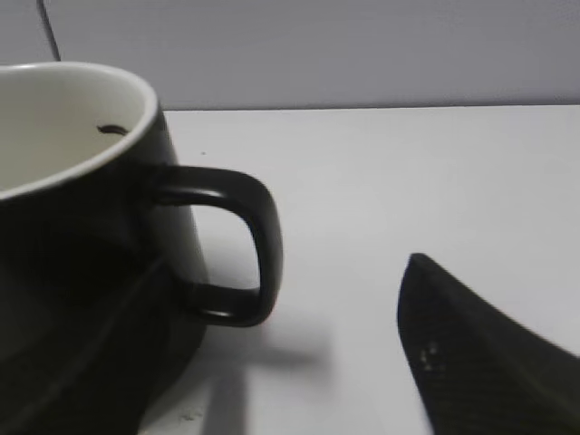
TCP correction for the mug @ 82,245: left by 46 mm and up by 24 mm
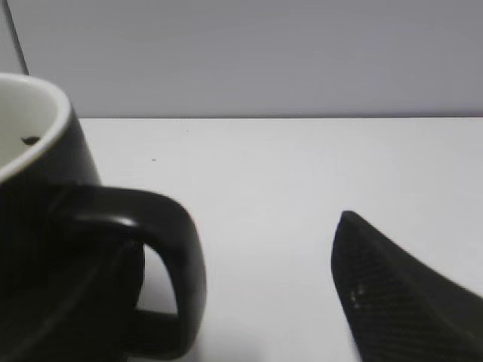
TCP correction for the mug @ 45,225: left by 42 mm and up by 29 mm
